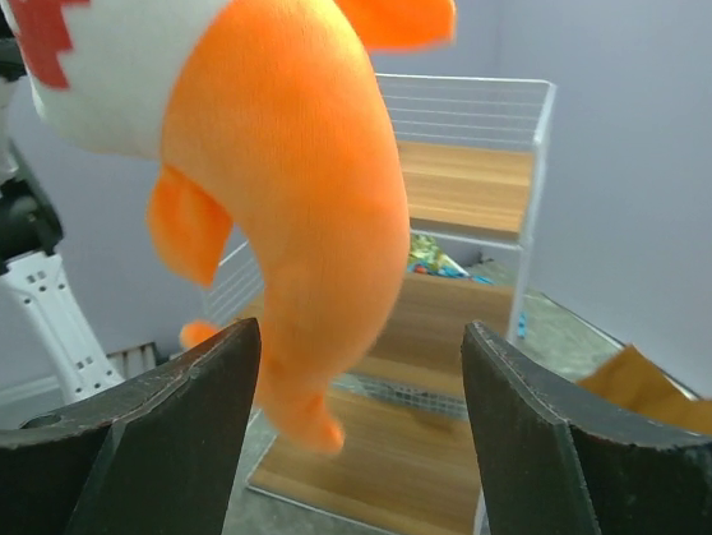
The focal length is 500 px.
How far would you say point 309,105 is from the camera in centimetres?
12.9

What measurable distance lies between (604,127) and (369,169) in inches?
30.16

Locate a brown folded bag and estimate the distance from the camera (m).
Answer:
[660, 400], 0.666 m

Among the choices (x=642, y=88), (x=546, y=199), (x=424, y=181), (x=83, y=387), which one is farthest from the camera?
(x=546, y=199)

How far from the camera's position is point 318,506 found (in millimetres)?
618

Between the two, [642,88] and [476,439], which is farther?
[642,88]

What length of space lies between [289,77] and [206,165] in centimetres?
3.4

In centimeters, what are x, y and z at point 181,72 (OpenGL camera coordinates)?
(-4.5, 5.0, -13.0)

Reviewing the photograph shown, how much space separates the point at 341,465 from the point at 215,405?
0.600 metres

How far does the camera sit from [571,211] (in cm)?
87.7

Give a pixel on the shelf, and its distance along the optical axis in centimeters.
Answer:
(468,188), 42.1 centimeters

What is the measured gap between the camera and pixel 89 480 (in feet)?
0.209

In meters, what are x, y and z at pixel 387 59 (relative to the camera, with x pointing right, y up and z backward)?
(0.053, 0.352, -0.845)

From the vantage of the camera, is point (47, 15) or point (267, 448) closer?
point (47, 15)

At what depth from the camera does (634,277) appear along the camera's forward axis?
0.788 meters

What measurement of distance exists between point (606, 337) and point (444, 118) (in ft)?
1.873

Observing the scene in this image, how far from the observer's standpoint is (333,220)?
5.31 inches

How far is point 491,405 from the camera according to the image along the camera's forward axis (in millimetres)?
105

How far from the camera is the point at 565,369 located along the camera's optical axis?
0.810 m

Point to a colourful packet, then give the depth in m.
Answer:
[437,256], 0.941 m
